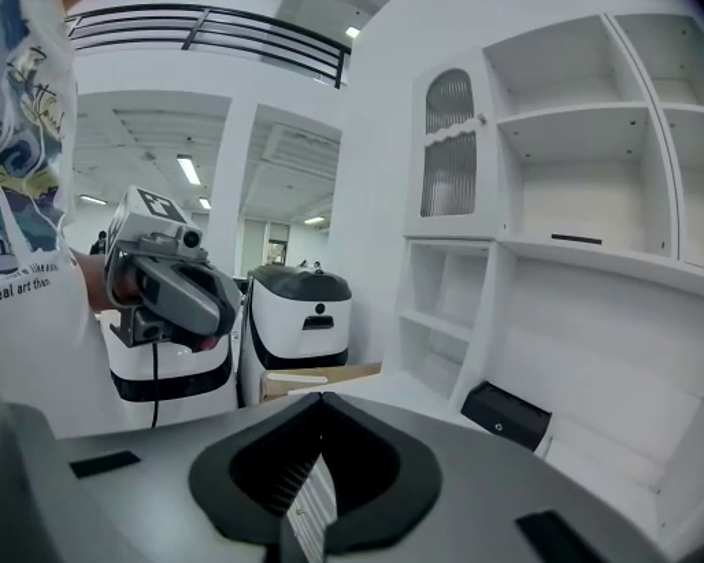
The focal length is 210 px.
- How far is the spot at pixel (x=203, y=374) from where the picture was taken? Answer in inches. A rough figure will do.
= 25
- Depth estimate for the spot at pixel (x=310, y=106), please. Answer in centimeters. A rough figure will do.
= 146
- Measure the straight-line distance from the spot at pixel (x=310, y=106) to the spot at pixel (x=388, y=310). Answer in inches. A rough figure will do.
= 69
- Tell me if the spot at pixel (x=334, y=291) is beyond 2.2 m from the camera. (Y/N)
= N
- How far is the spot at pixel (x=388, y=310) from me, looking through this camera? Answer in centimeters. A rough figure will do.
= 110
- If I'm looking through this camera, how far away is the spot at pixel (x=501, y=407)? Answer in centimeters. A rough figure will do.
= 48
